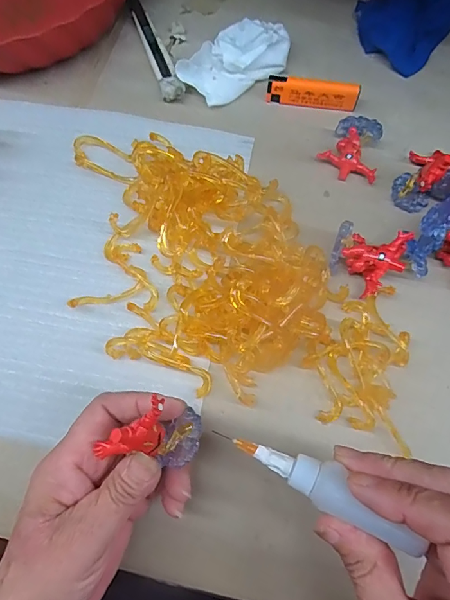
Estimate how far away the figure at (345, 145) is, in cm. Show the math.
Edge pixels: (345, 118), (345, 180)
True span: about 5.2 cm
Span in the image = 180 - 118 = 62 px
Focal length: about 410 px
Distance = focal length * true span / span in the image = 410 * 5.2 / 62 = 34.4 cm
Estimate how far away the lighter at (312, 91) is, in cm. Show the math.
Edge pixels: (266, 88), (358, 99)
True span: about 8.3 cm
Span in the image = sqrt((358 - 266)^2 + (99 - 88)^2) = 93 px
Distance = focal length * true span / span in the image = 410 * 8.3 / 93 = 36.6 cm
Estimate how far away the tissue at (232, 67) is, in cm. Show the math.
Edge pixels: (185, 84), (283, 25)
True span: about 10.5 cm
Span in the image = sqrt((283 - 185)^2 + (84 - 25)^2) = 114 px
Distance = focal length * true span / span in the image = 410 * 10.5 / 114 = 37.8 cm
